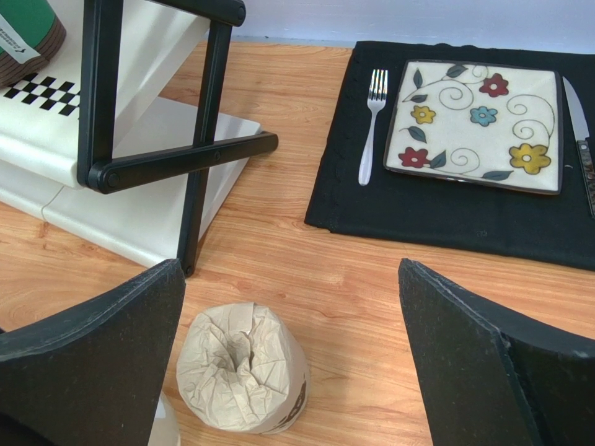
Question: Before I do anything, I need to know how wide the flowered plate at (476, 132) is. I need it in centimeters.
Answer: 21.2 centimeters

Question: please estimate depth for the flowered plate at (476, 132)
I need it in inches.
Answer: 21.0 inches

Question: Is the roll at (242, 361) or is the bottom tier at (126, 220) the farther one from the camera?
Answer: the bottom tier

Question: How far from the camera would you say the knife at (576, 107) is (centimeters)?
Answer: 53.7 centimeters

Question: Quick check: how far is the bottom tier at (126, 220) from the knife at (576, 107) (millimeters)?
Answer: 625 millimeters

